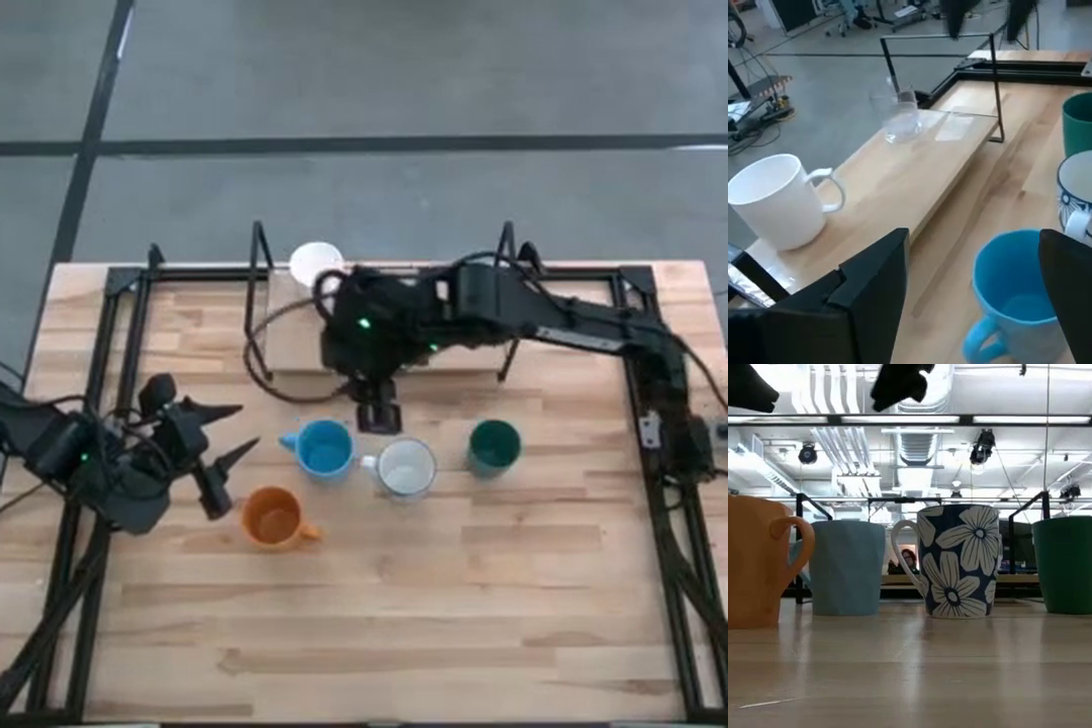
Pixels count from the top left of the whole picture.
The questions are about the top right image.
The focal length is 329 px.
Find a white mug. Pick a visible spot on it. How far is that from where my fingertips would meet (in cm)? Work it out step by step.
Where the fingertips would meet: pixel (975, 242), depth: about 11.0 cm
White mug: pixel (781, 198), depth: about 34.3 cm
Ahead = object depth - fingertip depth = 34.3 - 11.0 = 23.3 cm
Right of the fingertips: about -18.3 cm
Down from the fingertips: about -0.5 cm
Total distance = sqrt(ahead^2 + right^2 + down^2) = sqrt(23.3^2 + (-18.3)^2 + (-0.5)^2) = 29.6 cm
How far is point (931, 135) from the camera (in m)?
0.535
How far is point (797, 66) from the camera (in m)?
3.978
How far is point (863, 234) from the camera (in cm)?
39.6
